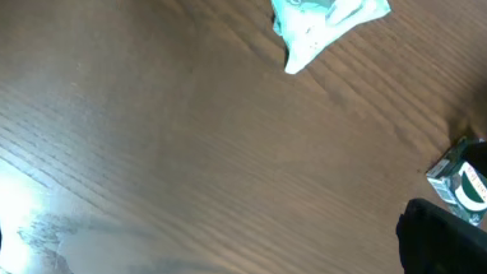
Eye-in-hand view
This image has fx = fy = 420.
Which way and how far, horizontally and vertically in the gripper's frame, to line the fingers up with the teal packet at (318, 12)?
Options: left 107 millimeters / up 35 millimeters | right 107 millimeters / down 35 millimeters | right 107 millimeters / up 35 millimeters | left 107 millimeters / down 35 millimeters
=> right 107 millimeters / down 35 millimeters
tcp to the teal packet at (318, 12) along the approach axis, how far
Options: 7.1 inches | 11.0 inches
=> 11.0 inches
